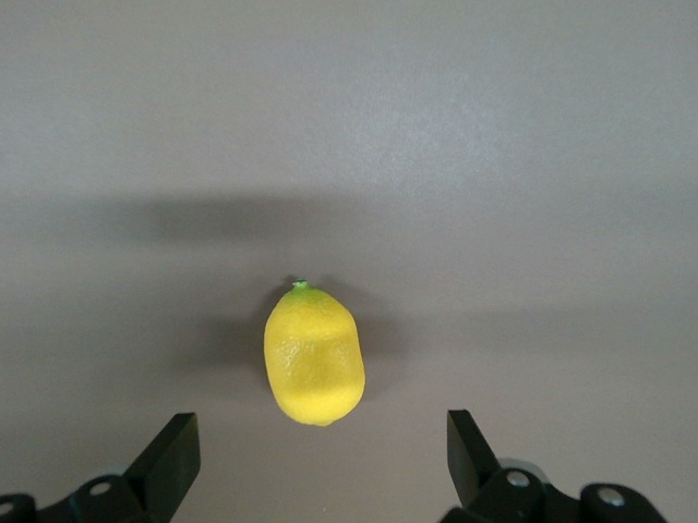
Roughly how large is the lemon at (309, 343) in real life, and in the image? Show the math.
Real span ≈ 9.1 cm
Edges: (298, 280), (325, 425)
Span in the image = √((325 - 298)² + (425 - 280)²) = 147 px
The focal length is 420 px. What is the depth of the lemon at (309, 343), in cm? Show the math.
Depth = focal length · real span / span in the image = 420 · 9.1 / 147 = 26.0 cm
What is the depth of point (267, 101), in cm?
26.1
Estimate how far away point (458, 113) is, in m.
0.266
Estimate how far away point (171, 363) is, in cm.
29.8
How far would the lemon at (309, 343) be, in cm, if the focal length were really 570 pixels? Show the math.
Depth = focal length · real span / span in the image = 570 · 9.1 / 147 = 35.3 cm
